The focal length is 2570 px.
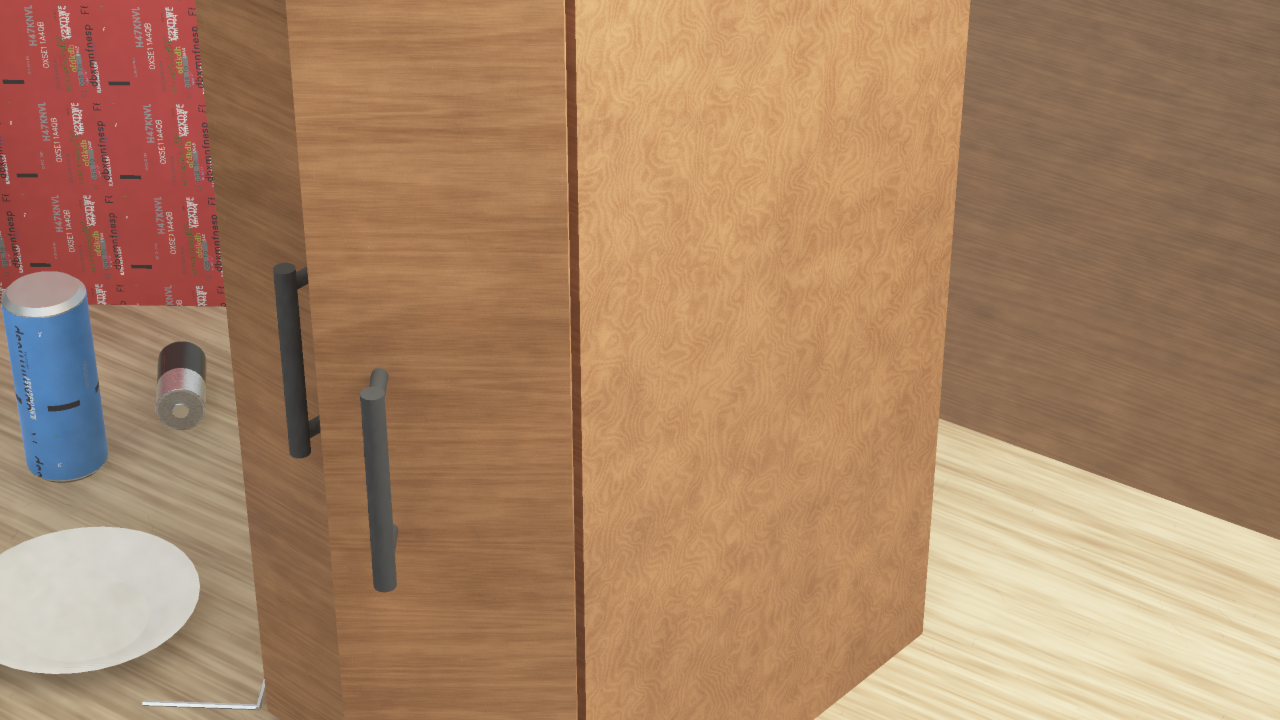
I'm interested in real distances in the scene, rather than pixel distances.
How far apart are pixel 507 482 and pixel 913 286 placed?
29.5 cm

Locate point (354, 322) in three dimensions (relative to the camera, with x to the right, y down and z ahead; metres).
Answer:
(-0.128, -0.017, 1.152)

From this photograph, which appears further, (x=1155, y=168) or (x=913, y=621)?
(x=1155, y=168)

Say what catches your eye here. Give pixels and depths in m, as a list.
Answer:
- battery (181, 386): 1.713 m
- can (55, 376): 1.628 m

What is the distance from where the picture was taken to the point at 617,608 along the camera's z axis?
1276 mm

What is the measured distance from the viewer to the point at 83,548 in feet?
5.22

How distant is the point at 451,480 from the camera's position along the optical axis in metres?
1.20

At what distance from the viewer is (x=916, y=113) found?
1321mm

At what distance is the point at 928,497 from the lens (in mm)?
1486

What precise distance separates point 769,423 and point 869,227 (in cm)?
11.4

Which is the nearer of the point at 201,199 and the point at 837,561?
the point at 837,561

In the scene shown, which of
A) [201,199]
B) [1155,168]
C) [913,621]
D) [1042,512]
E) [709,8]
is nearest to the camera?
[709,8]

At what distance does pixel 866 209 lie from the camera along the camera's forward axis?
51.87 inches

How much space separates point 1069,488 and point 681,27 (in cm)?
63.4

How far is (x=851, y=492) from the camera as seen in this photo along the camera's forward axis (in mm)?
1414

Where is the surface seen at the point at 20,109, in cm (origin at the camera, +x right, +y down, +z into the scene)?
(-42.9, -17.4, 177.9)

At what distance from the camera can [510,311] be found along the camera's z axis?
3.766 ft

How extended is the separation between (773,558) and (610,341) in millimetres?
236
